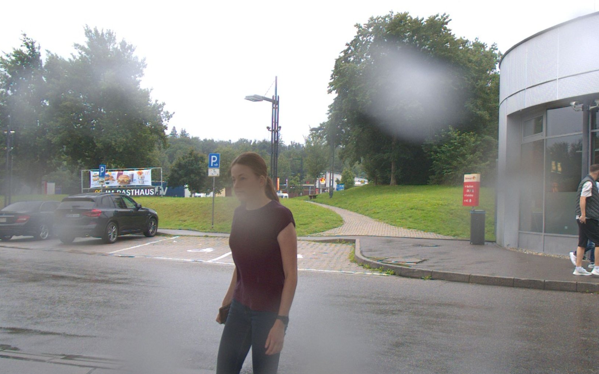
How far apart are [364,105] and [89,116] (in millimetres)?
25332

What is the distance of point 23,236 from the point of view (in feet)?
70.8

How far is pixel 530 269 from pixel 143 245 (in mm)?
12863

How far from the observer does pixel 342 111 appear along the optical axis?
46.4 m

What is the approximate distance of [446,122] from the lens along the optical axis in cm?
4375

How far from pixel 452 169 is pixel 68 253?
2918 cm

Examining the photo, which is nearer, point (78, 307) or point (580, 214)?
point (78, 307)

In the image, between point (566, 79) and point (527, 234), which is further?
point (527, 234)

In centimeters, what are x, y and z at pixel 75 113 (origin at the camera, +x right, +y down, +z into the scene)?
(-1916, -598, 5157)

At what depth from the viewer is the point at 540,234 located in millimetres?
15371

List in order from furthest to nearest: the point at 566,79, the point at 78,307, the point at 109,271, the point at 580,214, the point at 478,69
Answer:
the point at 478,69 → the point at 566,79 → the point at 109,271 → the point at 580,214 → the point at 78,307

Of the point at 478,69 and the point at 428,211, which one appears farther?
the point at 478,69

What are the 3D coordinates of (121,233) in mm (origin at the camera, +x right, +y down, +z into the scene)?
(-6199, 1550, 20900)

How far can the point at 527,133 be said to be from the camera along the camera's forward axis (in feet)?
54.6

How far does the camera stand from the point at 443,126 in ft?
143

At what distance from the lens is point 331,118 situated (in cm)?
4403

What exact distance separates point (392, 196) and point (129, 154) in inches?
1335

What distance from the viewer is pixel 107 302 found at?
28.6 ft

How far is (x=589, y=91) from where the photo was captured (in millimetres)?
13393

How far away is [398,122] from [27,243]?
28606 millimetres

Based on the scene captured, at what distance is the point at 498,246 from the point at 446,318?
31.9 ft

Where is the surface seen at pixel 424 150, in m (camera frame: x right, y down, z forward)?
(9.03, -2.56, 42.40)

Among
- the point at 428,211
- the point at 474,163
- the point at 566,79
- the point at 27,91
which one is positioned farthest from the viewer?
the point at 27,91
